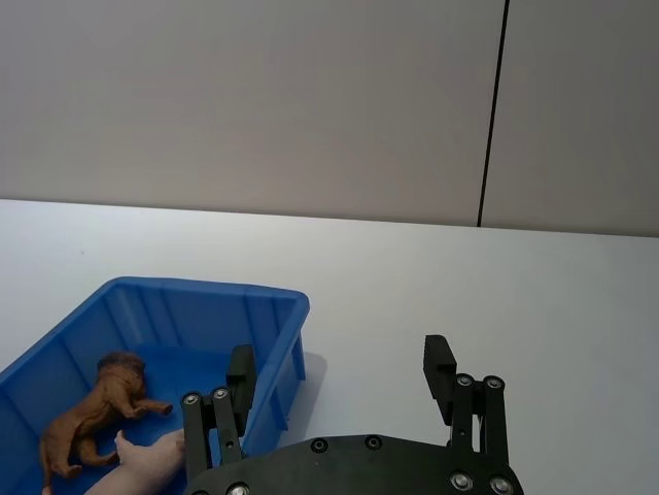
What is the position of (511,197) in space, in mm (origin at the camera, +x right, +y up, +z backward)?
(223, 62, -492)

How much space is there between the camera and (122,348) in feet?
1.125

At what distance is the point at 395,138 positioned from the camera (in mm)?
491

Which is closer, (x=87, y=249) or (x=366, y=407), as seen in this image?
(x=366, y=407)

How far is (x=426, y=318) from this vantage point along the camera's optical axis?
37.7cm

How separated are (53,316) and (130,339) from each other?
135mm

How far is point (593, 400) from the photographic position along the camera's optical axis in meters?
0.290

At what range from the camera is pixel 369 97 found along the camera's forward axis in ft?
1.555

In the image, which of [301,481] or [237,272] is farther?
[237,272]

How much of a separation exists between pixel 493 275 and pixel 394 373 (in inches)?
6.69

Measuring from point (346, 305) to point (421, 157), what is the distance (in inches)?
8.47

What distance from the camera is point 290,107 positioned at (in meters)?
0.500

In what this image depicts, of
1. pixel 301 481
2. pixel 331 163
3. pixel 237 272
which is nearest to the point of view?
pixel 301 481

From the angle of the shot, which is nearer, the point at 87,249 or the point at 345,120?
the point at 345,120

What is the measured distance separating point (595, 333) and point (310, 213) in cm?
36.3

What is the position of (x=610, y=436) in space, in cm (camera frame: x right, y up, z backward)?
(18.7, -12.5, -26.6)

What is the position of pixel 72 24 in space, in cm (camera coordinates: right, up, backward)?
(-31.9, 27.9, -50.1)

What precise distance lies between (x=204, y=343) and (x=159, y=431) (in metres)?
0.078

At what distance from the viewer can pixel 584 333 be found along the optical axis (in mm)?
345

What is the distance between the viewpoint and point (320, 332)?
0.371 metres

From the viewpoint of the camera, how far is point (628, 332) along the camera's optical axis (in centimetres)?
34.2

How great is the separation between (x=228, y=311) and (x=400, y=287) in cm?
18.2

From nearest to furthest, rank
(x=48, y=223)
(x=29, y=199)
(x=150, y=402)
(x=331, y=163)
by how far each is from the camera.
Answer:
(x=150, y=402) → (x=331, y=163) → (x=48, y=223) → (x=29, y=199)
